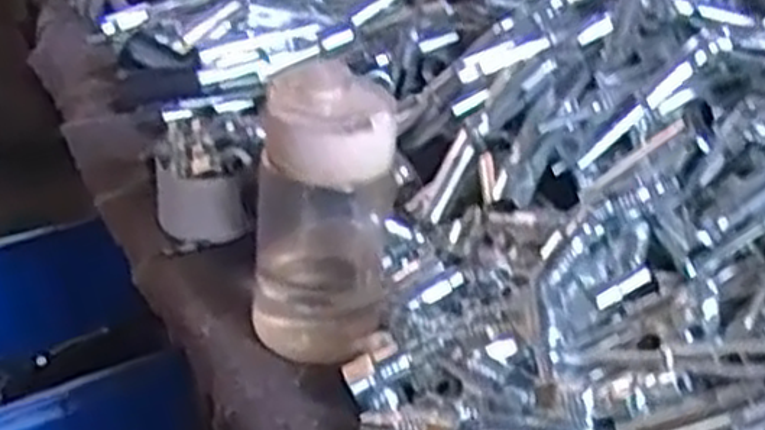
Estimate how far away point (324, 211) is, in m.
0.538
